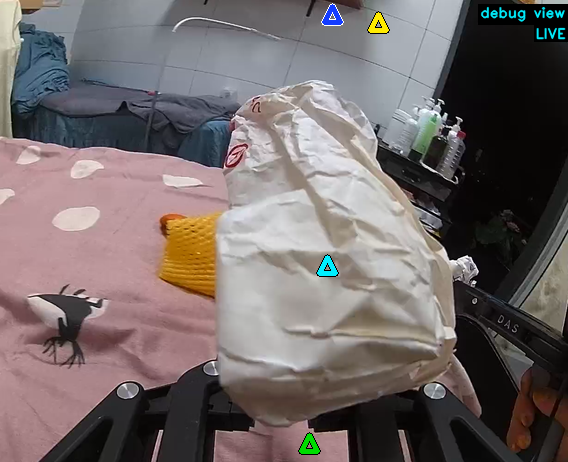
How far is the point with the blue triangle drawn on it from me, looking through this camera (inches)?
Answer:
The camera is 44.5 inches from the point with the blue triangle drawn on it.
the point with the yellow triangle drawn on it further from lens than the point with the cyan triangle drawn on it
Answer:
yes
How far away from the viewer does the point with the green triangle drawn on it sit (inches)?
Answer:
5.5 inches from the camera.
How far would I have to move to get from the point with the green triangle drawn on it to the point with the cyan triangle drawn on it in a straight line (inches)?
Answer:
My estimate is 5.8 inches.
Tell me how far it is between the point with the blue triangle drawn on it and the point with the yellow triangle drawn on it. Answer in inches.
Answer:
Best guess: 9.3 inches.
